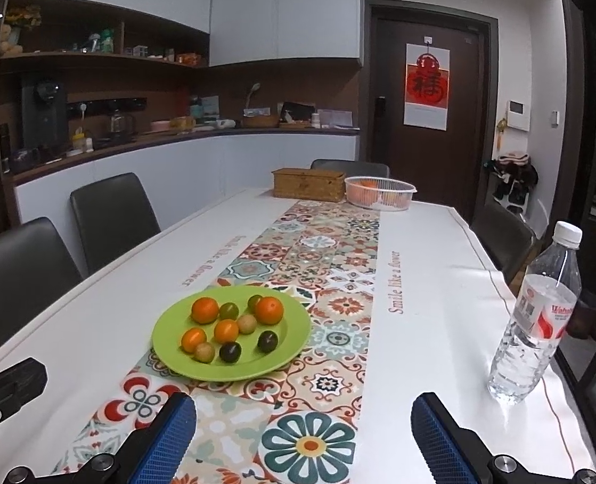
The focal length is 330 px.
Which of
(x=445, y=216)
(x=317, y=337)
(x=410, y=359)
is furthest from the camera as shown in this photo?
(x=445, y=216)

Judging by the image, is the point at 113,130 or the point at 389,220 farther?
the point at 113,130

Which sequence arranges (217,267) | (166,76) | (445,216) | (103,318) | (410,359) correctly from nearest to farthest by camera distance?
1. (410,359)
2. (103,318)
3. (217,267)
4. (445,216)
5. (166,76)

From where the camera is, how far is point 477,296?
1.837ft

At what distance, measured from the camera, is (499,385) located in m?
0.311

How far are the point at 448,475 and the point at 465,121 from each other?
8.660 feet

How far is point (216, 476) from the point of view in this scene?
234mm

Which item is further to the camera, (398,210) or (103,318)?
(398,210)

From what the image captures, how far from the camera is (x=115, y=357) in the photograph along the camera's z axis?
38.5 centimetres

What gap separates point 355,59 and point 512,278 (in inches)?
70.06

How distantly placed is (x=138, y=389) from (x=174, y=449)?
31.0 cm

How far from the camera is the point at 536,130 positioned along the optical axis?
1746 millimetres

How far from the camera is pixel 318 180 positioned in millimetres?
1176

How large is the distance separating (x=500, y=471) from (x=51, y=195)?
129.3 cm

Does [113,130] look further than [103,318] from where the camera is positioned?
Yes

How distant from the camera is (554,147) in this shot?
4.940 feet

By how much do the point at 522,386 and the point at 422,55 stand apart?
8.237 feet

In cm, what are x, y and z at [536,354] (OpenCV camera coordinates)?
(25.9, 10.8, 27.0)

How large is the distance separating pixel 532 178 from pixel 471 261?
5.228ft

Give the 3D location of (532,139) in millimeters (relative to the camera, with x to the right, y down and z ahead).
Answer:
(1619, -817, 1817)

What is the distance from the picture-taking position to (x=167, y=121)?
1.912 meters

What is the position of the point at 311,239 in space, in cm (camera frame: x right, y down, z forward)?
(3.2, -0.7, 80.5)

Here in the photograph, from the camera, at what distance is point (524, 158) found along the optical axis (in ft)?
5.937
